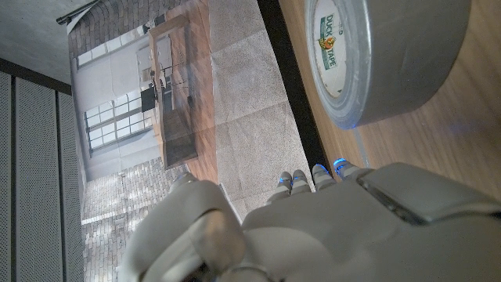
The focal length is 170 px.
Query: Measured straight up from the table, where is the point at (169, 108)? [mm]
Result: 444 millimeters
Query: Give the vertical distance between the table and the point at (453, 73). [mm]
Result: 0 millimeters
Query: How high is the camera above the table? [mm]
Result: 114 millimeters
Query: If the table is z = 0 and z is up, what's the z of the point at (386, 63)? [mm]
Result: 41 millimeters
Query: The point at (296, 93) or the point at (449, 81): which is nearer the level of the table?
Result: the point at (449, 81)
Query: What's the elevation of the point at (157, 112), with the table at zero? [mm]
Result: 491 millimeters
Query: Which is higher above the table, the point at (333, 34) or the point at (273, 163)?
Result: the point at (273, 163)
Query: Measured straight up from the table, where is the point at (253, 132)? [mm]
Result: 180 millimeters
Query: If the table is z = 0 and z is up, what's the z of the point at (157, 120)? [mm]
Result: 494 millimeters
